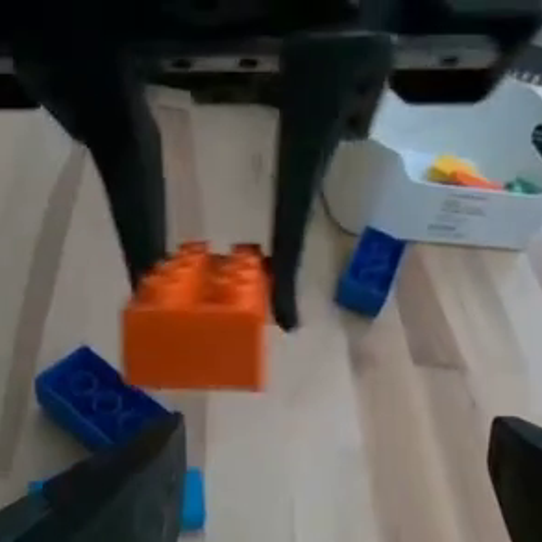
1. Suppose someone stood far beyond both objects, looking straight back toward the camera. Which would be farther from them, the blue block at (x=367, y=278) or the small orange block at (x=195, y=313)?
The small orange block
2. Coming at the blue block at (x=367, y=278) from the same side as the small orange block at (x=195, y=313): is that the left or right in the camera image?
Left
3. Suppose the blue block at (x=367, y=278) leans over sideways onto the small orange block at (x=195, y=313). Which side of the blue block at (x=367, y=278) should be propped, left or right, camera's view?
Left
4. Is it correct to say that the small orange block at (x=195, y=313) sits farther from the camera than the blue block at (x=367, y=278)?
No
